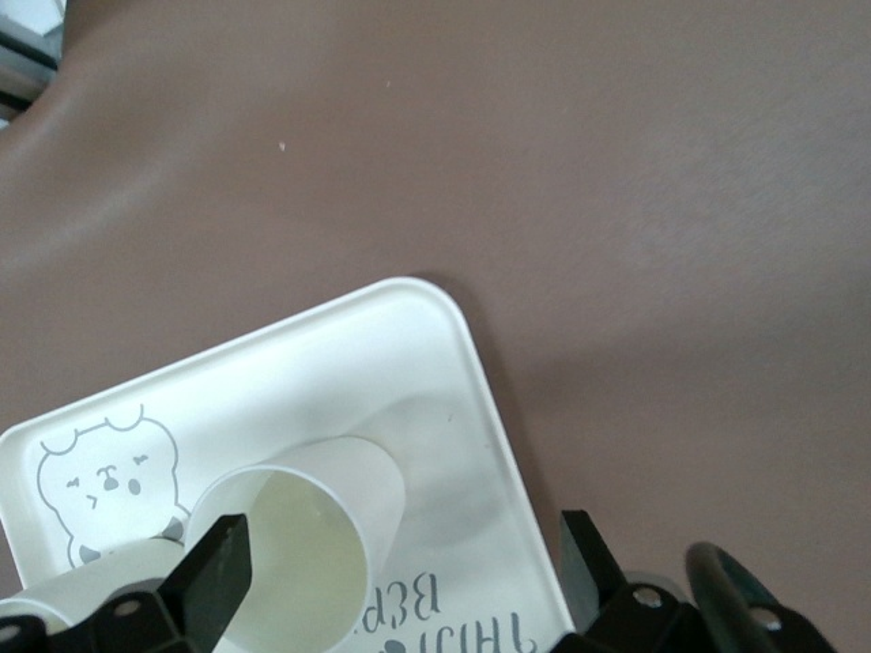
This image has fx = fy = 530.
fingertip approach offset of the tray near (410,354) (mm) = 106
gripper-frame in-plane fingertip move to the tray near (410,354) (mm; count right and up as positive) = -2, 35
